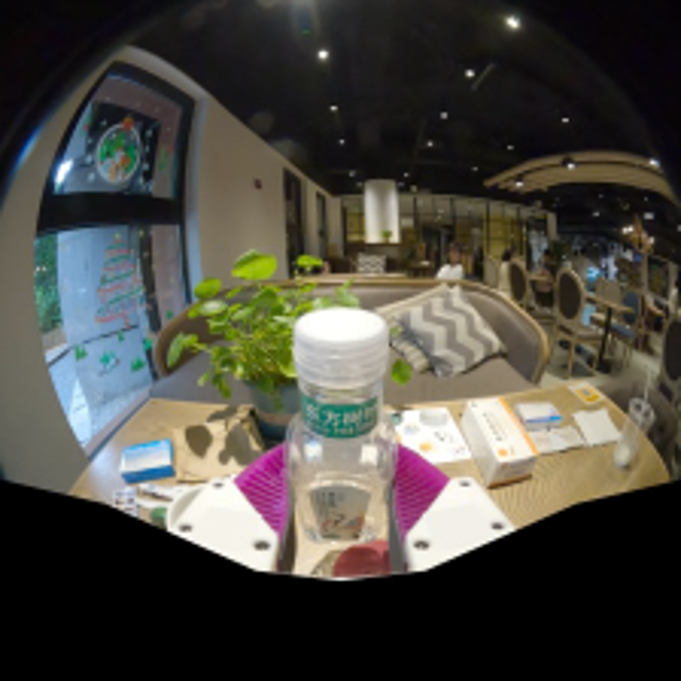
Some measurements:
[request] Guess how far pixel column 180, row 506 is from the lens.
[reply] Looks like 0.175 metres.
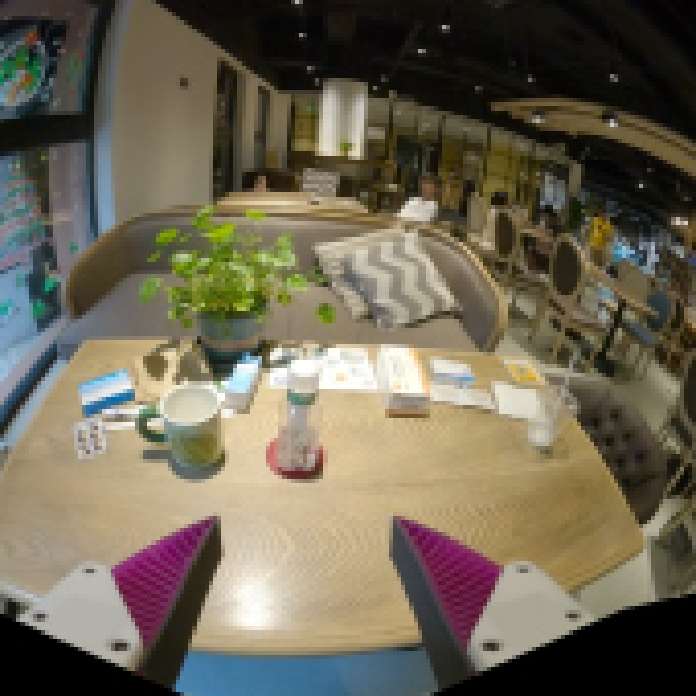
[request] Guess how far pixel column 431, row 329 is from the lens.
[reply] Looks like 1.426 metres.
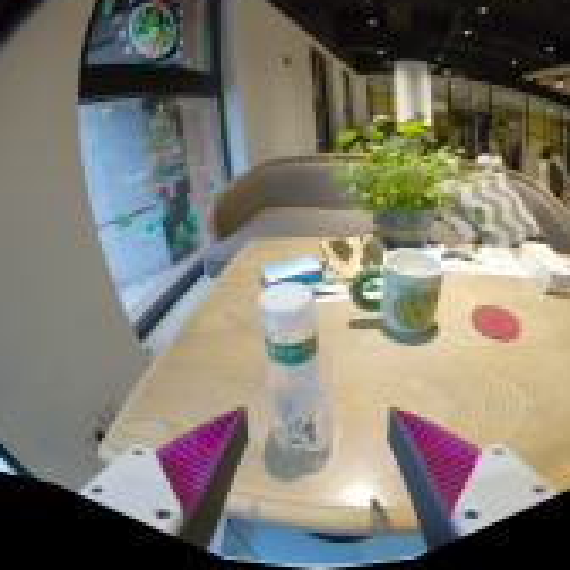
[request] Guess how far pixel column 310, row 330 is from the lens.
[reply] Looks like 0.203 metres.
